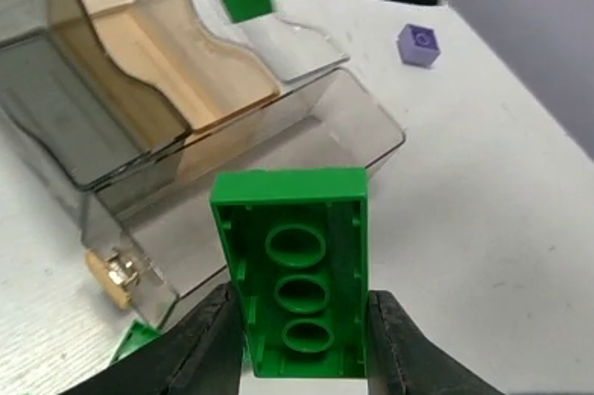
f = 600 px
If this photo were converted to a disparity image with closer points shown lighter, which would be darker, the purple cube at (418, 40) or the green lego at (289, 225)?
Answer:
the purple cube
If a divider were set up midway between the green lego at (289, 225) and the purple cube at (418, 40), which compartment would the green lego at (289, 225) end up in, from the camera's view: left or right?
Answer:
left
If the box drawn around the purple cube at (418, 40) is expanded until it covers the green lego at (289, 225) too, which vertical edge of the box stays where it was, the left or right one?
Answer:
right
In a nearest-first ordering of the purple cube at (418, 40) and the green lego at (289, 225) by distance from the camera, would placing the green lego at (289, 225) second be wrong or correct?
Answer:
wrong
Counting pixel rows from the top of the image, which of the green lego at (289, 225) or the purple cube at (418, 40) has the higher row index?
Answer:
the green lego
